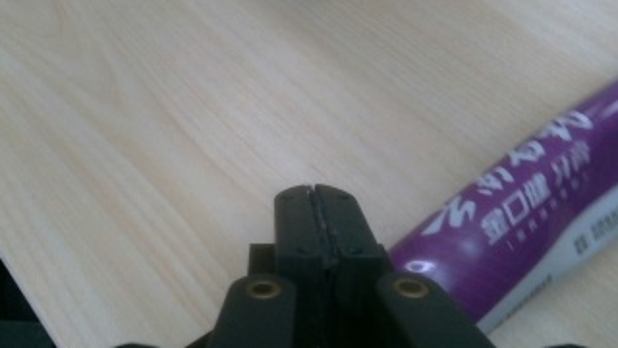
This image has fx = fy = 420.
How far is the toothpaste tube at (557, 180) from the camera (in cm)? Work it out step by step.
True size ≈ 3.8 cm
Edges: (528, 140), (604, 244)
Size in pixels = √((604 − 528)² + (244 − 140)²) = 129 px
Distance = focal length × true size / size in pixels = 420 × 3.8 / 129 = 12.4 cm
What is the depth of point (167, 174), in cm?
14.3
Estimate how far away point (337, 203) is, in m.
0.096
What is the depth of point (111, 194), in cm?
14.2
